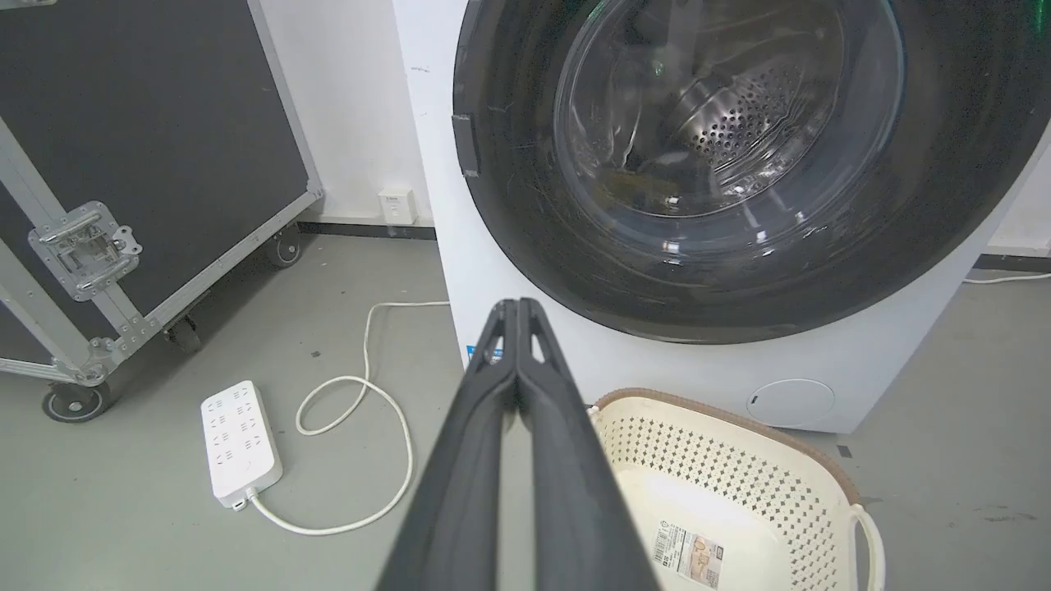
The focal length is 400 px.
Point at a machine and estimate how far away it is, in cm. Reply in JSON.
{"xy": [727, 171], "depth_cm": 43.6}
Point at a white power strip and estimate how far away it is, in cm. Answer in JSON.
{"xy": [246, 469], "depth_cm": 61.9}
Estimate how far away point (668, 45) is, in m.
0.374
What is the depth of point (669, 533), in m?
0.524
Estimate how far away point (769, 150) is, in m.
0.414
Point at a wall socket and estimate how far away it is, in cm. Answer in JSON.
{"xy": [396, 198], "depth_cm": 115.2}
